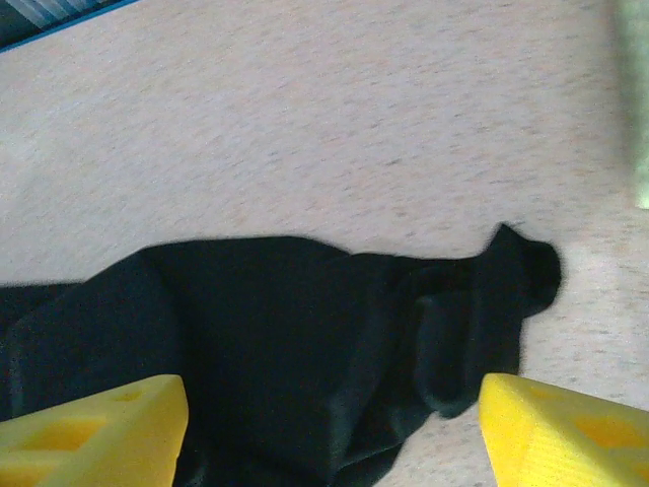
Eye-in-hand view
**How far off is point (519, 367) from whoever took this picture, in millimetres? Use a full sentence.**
Point (519, 367) appears at a camera distance of 214 mm.

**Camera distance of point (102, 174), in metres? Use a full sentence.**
From the viewpoint of this photo, point (102, 174) is 0.422 m away.

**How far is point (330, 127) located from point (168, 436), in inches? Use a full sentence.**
Point (330, 127) and point (168, 436) are 11.6 in apart.

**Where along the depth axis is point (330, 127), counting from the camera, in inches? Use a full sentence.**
From where the picture was taken, point (330, 127) is about 13.4 in away.

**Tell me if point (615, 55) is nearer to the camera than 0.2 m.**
No

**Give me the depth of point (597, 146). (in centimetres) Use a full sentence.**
Measured from the camera, point (597, 146) is 26.5 cm away.

